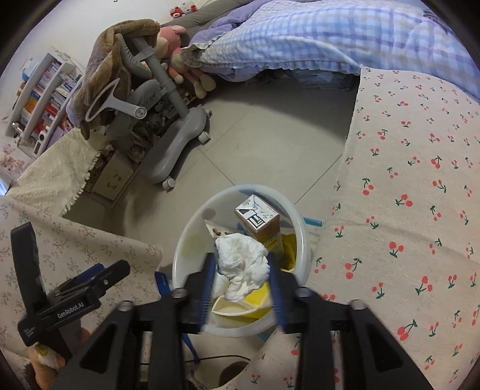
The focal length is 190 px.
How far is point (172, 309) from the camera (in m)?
0.07
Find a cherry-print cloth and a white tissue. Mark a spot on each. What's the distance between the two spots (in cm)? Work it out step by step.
Cherry-print cloth: at (399, 241), depth ≈ 10.7 cm
White tissue: at (242, 260), depth ≈ 11.7 cm
Offset in the image plane ≈ 12.6 cm
Depth offset = 11.7 - 10.7 = 1.0 cm
Straight-line distance = √(offset in the image plane² + depth offset²) = √(12.6² + 1.0²) = 12.6 cm
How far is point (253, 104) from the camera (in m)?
0.90
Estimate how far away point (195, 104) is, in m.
1.37
